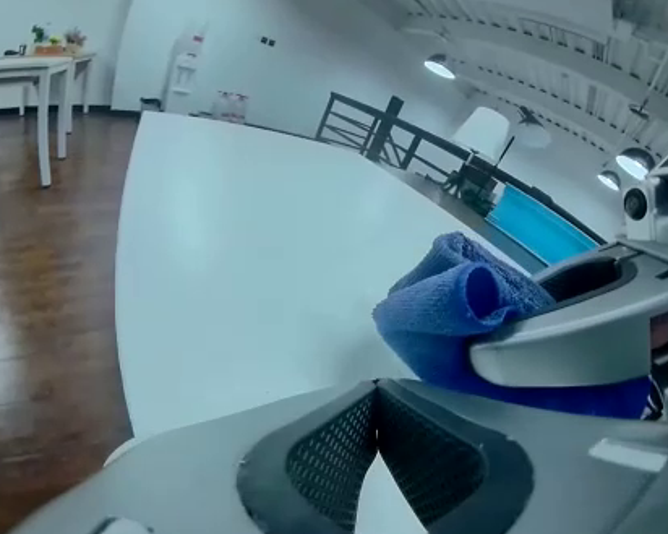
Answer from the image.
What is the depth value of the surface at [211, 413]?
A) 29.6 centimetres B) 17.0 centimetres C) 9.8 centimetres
C)
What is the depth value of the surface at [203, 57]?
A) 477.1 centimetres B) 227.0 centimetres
B)
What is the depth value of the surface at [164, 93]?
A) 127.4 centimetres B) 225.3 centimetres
B)
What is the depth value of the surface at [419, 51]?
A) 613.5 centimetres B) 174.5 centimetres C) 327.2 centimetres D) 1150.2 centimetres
C)
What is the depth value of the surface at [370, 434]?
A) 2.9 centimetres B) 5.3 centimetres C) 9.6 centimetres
C)
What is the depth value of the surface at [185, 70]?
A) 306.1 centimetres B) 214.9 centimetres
B)
